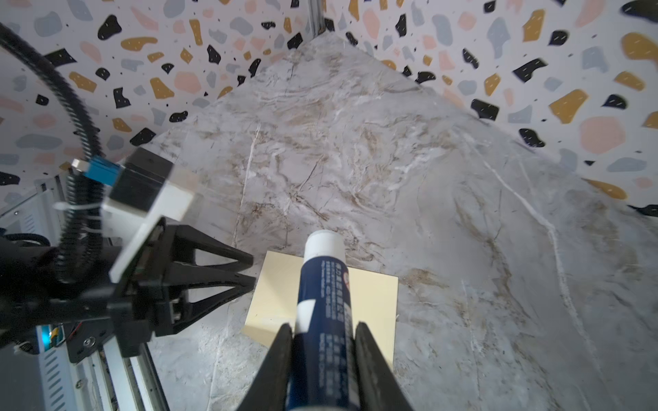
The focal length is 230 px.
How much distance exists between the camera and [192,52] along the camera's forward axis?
560 mm

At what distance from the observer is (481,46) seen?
1.411 ft

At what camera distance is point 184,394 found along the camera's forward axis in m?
0.319

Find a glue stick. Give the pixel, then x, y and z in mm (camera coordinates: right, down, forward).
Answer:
(322, 284), at (-1, 33, 100)

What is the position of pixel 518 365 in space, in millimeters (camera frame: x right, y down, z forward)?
(252, 196, 298)

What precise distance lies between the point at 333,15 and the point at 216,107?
417mm

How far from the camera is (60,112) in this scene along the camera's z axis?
1.557ft

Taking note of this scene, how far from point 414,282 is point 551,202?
0.275m

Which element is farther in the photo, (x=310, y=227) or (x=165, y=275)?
(x=310, y=227)

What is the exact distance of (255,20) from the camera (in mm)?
606

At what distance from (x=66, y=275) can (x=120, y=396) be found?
0.895 ft

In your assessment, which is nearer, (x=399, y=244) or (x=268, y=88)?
(x=399, y=244)

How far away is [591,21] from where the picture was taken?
1.035ft

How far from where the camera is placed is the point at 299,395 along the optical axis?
0.061 meters

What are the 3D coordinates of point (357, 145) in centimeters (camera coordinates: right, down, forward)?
(7.0, -11.4, 48.4)

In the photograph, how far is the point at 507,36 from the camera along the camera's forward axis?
0.393 m

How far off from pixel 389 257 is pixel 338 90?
0.396 meters
